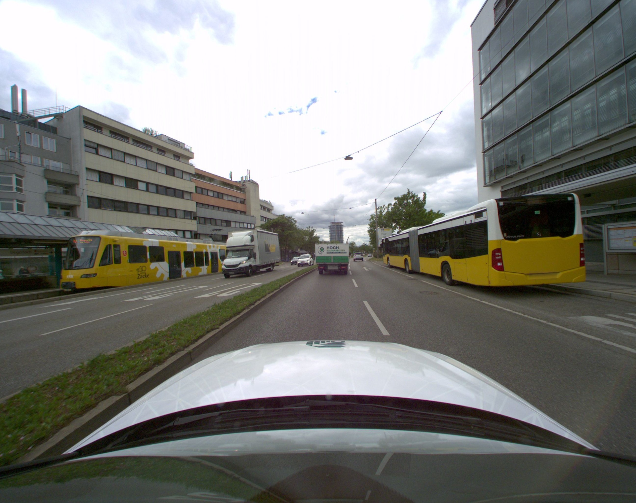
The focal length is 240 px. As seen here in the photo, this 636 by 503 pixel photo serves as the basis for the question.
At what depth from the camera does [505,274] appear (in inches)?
278

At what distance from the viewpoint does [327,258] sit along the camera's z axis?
14.9 m

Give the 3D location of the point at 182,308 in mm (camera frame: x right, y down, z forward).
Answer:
(-4201, 1729, 7138)

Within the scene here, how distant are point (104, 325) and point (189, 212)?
47.6 meters

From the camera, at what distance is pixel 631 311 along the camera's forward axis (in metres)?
5.25

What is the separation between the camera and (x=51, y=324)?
20.0 ft

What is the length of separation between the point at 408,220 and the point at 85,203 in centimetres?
4190

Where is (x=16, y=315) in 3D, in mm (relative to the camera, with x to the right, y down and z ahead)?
(-9933, 2091, 7734)

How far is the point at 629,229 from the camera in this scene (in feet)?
28.6

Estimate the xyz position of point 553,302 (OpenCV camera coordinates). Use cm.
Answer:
(620, 138, 637)

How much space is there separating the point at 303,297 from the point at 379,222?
37530 millimetres

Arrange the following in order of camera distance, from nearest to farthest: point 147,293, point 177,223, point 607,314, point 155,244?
point 607,314 < point 147,293 < point 155,244 < point 177,223

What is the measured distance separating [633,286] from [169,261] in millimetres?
24384

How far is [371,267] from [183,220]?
1552 inches

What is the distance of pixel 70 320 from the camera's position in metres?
6.43

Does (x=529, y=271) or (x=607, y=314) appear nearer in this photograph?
(x=607, y=314)

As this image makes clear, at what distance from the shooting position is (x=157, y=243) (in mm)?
17896

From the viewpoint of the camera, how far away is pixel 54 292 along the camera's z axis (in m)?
13.4

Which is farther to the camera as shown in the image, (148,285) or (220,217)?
(220,217)

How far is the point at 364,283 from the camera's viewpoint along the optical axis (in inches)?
448

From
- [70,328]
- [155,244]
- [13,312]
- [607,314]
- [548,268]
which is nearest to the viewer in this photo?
[607,314]

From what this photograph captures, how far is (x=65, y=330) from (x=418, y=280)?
12.8 metres

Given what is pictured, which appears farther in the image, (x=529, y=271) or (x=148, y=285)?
(x=148, y=285)
